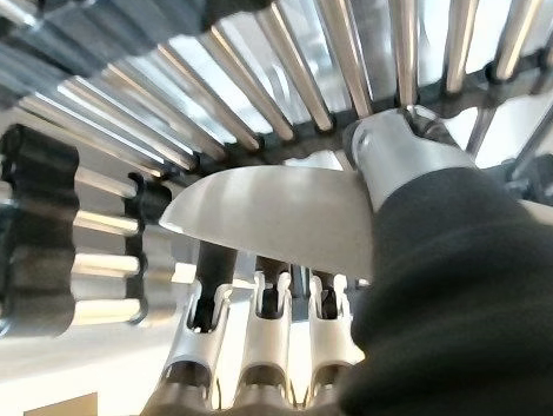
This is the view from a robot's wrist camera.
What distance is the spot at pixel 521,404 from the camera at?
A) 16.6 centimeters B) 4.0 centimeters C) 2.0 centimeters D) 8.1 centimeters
B)
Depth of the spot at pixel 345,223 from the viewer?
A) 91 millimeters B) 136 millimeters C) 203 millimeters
A)
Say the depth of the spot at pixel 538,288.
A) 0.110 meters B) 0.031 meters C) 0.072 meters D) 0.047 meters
D)
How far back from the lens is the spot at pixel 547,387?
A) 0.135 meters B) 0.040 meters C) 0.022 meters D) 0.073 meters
B)
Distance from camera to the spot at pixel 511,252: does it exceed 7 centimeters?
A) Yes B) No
B)
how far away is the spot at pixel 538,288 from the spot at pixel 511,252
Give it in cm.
0.5 centimeters
